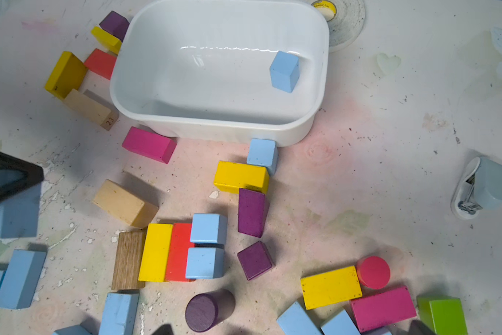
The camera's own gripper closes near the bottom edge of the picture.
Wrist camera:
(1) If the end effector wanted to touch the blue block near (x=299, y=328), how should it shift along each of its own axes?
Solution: 0.013 meters right, 0.139 meters down and 0.103 meters forward
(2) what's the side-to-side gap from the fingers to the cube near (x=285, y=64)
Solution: 0.003 meters left
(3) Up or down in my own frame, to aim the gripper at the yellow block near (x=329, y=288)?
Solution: Down
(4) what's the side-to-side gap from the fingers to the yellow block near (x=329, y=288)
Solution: 0.044 meters right
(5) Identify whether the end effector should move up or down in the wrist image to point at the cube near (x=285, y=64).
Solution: Up
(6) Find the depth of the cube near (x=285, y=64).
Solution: 0.314 meters
